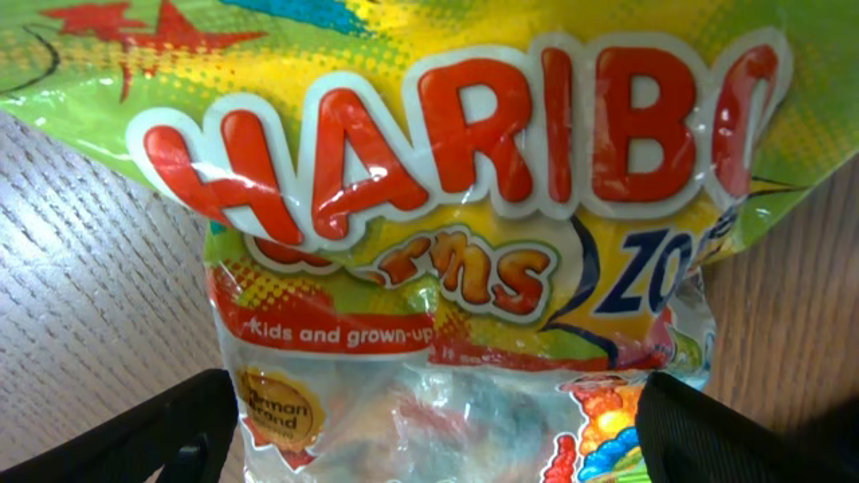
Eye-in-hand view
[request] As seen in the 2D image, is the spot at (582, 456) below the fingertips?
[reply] yes
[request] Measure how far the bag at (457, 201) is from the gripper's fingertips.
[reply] 0.048 m
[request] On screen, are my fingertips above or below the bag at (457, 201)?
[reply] below
